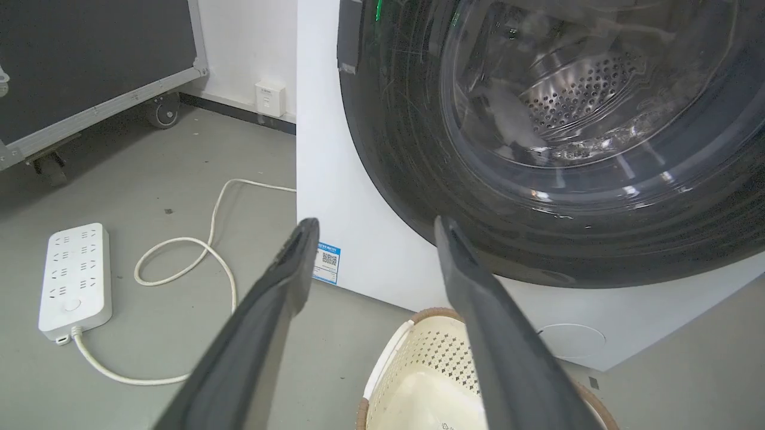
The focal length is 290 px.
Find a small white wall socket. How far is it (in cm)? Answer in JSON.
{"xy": [270, 98], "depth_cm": 97.5}
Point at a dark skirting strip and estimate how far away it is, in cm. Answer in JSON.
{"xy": [239, 114], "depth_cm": 108.1}
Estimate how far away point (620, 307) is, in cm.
41.3
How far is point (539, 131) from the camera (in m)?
0.34
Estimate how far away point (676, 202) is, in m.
0.29
